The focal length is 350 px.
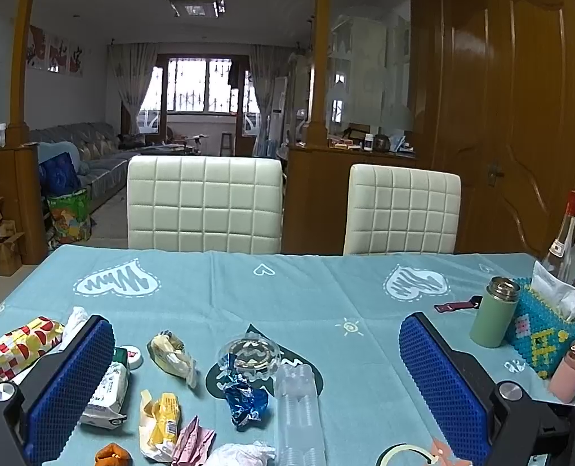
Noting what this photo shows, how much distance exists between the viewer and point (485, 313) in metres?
0.499

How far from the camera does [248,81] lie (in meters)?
5.034

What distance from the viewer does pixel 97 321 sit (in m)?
0.101

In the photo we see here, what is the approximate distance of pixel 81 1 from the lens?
2827mm

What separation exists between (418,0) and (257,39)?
134.47 inches

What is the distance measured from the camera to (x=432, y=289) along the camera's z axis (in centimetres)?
69.3

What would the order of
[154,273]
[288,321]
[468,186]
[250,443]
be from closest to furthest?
[250,443] < [288,321] < [154,273] < [468,186]

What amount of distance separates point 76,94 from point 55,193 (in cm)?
256.2

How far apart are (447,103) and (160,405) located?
2.255 m

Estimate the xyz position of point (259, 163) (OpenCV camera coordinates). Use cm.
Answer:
(-6.9, -17.2, 85.3)

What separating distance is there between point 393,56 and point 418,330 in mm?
2881

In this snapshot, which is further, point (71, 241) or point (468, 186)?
point (71, 241)

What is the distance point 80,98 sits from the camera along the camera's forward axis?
13.485ft

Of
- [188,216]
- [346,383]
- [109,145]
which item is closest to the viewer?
[346,383]

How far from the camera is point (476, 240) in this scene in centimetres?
175.8

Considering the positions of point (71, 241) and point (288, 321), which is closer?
point (288, 321)

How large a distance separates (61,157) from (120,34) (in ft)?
10.505

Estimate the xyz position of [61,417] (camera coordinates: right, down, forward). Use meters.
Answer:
(-0.060, 0.051, 0.069)

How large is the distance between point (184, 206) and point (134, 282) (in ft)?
0.944

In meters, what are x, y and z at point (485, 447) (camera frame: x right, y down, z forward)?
(0.051, 0.054, 0.065)

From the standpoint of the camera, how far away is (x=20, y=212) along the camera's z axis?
6.159 ft

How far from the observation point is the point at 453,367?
0.089m

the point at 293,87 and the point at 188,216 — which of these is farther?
the point at 293,87
